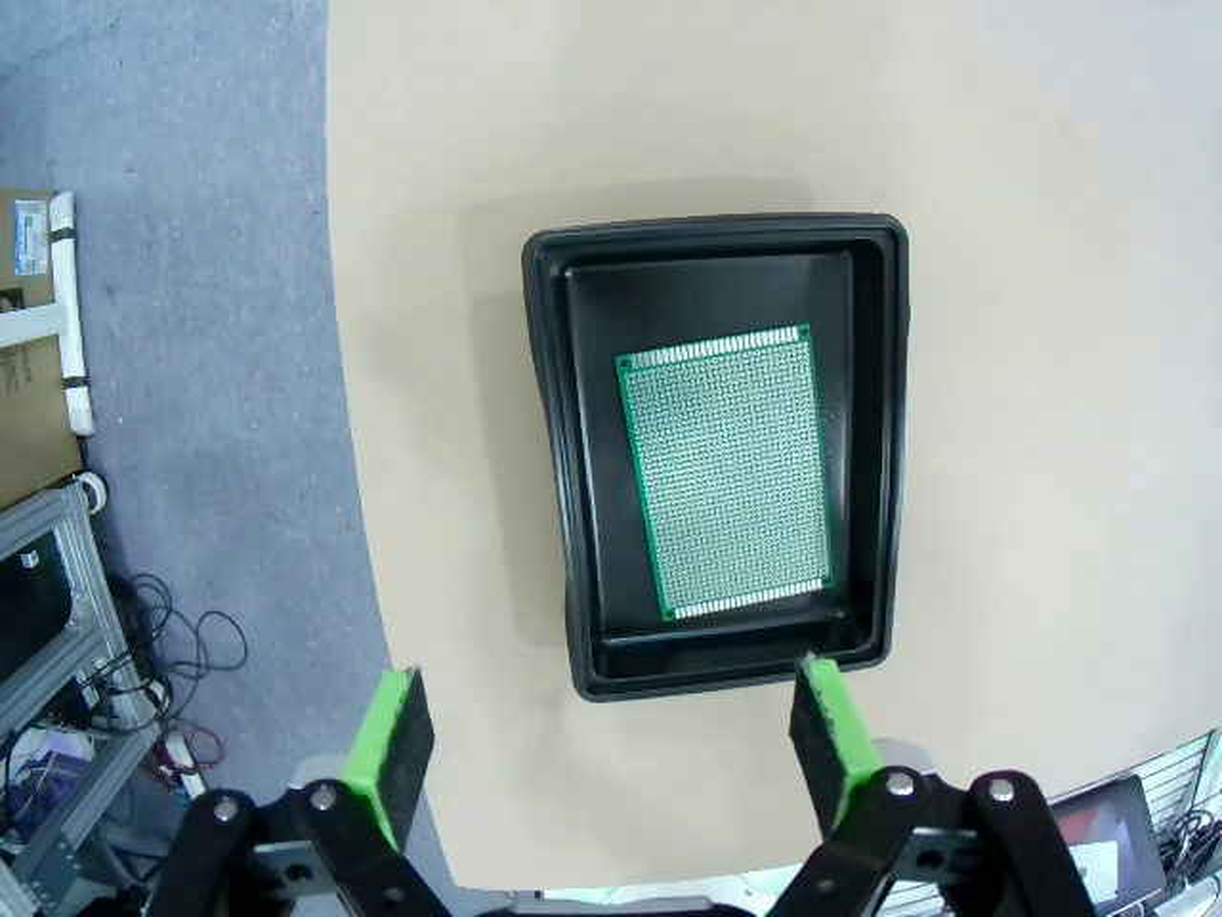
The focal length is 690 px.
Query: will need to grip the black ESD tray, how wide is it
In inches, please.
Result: 5.2
